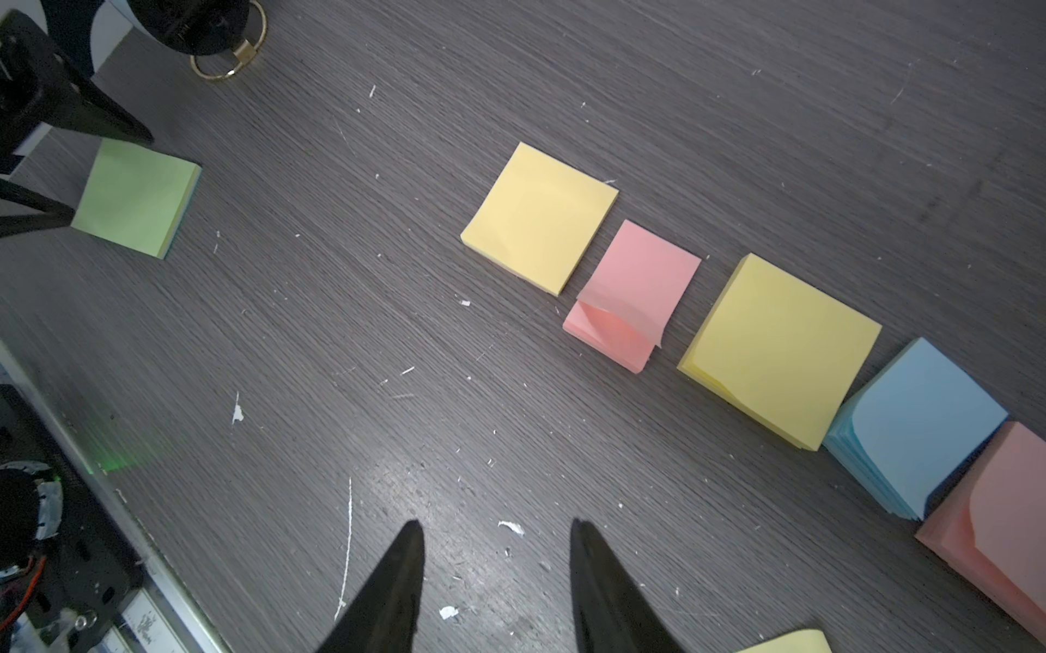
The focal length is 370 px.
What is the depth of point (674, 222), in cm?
23.5
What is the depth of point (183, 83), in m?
0.316
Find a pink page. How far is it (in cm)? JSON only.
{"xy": [630, 295], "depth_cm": 22.2}
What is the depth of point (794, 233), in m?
0.223
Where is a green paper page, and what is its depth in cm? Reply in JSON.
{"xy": [139, 189], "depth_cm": 29.4}
